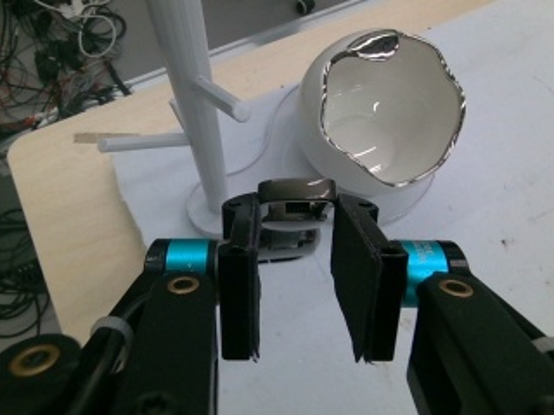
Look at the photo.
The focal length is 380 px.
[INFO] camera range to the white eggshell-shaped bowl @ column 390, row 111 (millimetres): 352
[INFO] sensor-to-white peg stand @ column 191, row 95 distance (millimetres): 176
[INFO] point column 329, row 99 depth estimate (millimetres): 350
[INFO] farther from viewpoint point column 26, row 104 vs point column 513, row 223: point column 26, row 104
